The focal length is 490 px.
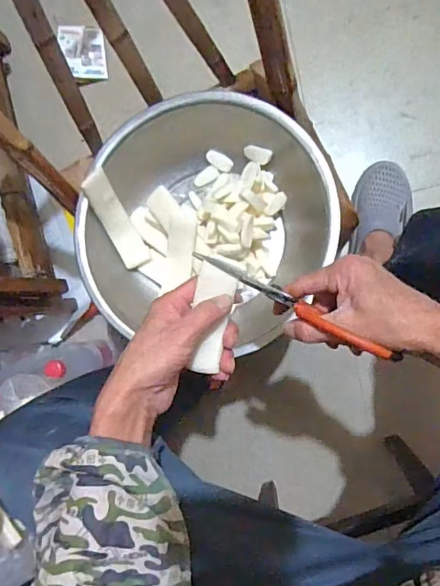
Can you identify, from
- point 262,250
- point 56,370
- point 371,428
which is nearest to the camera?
point 262,250

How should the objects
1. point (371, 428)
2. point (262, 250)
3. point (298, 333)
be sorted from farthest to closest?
point (371, 428)
point (262, 250)
point (298, 333)

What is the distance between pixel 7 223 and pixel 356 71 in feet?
2.241

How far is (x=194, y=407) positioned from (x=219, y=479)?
0.511ft

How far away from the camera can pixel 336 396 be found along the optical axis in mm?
943

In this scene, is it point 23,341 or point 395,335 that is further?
point 23,341

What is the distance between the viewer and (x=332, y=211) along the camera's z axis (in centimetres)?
60.8

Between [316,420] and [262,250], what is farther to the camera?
[316,420]

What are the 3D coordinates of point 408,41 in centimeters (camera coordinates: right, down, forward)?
(34.7, -46.0, 95.0)

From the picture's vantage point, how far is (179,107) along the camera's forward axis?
0.669 m

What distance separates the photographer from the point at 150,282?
719 millimetres

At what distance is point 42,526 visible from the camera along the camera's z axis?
0.414 m

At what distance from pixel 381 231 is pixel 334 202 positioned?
30.2 cm

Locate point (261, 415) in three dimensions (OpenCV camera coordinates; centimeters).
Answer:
(8.4, 24.9, 97.1)

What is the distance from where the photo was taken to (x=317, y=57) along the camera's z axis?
3.129 ft

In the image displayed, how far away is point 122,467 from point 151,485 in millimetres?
30

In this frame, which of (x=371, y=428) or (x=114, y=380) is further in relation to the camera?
(x=371, y=428)

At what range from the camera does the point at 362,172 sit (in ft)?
3.083

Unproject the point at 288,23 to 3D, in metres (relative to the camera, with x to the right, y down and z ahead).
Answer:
(0.125, -0.489, 0.947)

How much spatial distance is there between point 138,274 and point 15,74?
0.624m

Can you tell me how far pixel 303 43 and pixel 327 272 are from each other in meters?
0.679

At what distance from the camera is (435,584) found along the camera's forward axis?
0.954ft

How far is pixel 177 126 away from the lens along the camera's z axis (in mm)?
829
